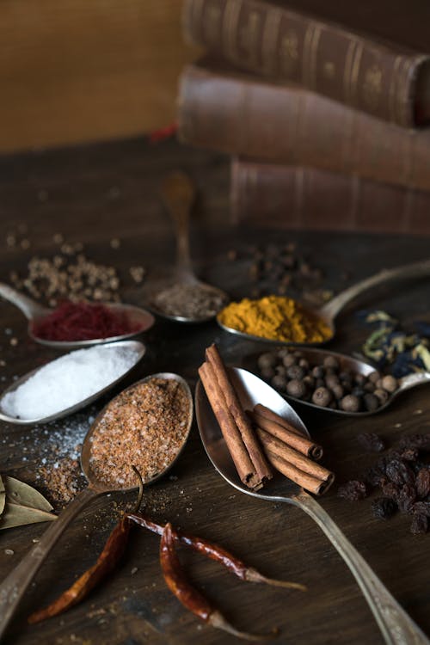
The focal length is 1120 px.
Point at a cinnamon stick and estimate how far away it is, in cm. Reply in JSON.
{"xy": [238, 413], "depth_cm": 53.8}
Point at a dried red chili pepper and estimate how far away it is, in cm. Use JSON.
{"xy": [215, 554], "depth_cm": 48.9}
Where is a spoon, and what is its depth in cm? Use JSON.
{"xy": [183, 278], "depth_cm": 68.1}
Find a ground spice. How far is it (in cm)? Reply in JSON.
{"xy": [274, 320], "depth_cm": 60.3}
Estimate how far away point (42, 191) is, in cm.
80.9
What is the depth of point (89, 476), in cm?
52.4
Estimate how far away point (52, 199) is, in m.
0.797
